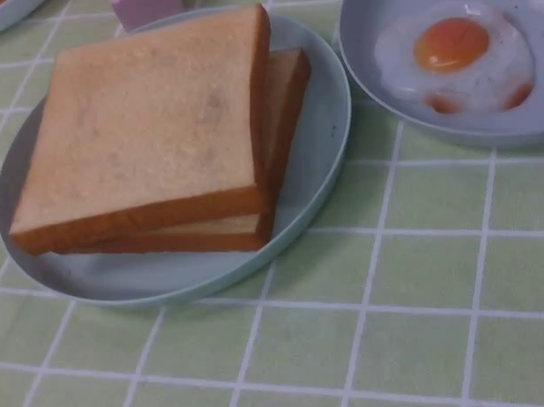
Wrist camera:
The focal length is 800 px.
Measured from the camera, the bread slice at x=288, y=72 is 41 centimeters away.
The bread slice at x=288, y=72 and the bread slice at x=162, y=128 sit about 8 centimeters from each other.
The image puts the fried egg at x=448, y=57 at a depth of 40 centimeters.
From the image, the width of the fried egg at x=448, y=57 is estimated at 8 centimeters.
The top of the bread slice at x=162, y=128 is 5 centimeters above the tabletop.
